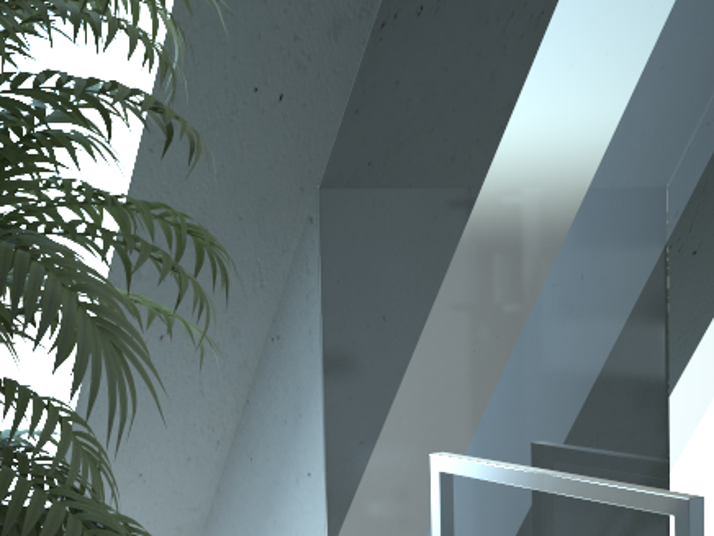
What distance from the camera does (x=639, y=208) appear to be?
2.31 metres

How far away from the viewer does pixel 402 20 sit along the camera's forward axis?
286cm

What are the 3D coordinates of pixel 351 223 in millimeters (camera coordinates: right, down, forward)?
(-13, -90, 3034)

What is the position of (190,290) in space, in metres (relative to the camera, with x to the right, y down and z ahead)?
(-0.36, 0.05, 3.16)

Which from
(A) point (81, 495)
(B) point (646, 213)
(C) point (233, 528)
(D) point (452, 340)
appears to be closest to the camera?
(A) point (81, 495)

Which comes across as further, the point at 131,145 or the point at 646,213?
the point at 131,145

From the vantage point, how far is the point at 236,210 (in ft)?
10.1

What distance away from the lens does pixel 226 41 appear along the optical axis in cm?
282

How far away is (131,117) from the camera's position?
2.89 meters

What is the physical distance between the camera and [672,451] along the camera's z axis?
226cm

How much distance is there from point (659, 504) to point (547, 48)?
2.67 ft

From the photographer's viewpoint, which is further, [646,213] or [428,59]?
[428,59]

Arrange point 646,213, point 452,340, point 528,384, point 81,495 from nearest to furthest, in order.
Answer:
1. point 81,495
2. point 646,213
3. point 528,384
4. point 452,340

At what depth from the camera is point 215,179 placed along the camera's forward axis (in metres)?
3.01

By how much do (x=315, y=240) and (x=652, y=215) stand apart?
1.03m

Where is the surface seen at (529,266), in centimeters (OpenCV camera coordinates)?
(30, 0, 254)

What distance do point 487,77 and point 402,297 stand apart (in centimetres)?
48

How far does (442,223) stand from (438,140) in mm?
156

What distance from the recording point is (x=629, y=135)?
2.33 metres

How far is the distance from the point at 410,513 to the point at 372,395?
0.26 meters

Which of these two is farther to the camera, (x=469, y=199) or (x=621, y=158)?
(x=469, y=199)

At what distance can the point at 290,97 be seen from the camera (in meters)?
2.97

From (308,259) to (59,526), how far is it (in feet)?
5.61
